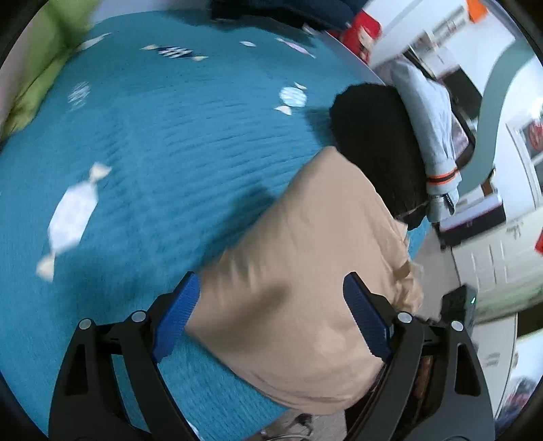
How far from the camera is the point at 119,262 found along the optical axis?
185mm

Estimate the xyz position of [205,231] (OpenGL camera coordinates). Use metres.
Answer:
(-0.080, -0.014, -0.244)

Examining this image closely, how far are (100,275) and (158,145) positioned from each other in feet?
0.631

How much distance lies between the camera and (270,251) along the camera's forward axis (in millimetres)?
172

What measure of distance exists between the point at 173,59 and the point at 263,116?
0.273 m

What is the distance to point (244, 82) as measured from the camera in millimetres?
389

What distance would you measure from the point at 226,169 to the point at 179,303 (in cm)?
23.8

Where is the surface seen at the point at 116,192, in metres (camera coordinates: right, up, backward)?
(-0.194, 0.034, -0.206)

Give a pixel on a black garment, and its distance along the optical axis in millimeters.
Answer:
(377, 149), 336 millimeters

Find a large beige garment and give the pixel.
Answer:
(305, 271)

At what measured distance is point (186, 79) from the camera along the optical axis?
0.322 m

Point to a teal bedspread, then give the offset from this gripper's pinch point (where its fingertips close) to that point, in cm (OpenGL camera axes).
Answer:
(169, 142), offset (-14.7, 14.7, -13.2)

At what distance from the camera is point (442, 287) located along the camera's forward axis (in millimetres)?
1330

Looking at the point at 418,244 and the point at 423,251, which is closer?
the point at 418,244

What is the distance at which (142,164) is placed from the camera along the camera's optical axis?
234 millimetres

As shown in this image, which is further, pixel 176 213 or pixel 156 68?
pixel 156 68

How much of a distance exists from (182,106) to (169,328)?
0.347 metres

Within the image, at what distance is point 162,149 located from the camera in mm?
254

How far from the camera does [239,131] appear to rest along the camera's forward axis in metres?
0.327

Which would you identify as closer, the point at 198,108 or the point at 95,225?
the point at 95,225
